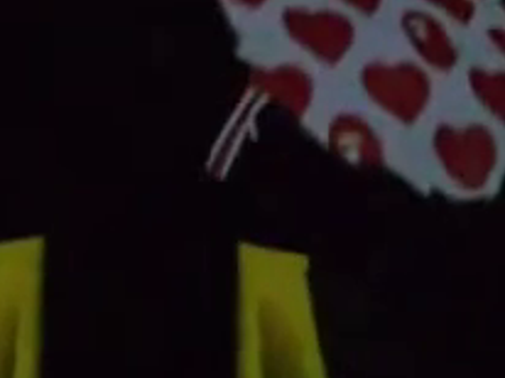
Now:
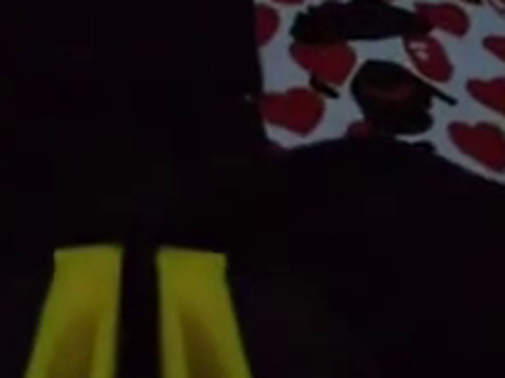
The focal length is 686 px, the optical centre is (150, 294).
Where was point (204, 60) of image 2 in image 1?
out of view
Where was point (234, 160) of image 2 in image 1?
out of view
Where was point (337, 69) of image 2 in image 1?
out of view
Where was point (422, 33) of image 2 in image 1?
out of view
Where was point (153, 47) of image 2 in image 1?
out of view
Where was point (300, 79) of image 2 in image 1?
out of view
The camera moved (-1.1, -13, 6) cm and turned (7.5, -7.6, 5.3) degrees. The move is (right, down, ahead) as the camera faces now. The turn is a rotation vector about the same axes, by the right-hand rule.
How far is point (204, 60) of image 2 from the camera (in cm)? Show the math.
Same point in image 1: out of view, so can't triangulate
Depth by eye ≈ 52.0 cm
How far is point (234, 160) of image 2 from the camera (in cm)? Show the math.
Same point in image 1: out of view, so can't triangulate
Depth by eye ≈ 47.6 cm
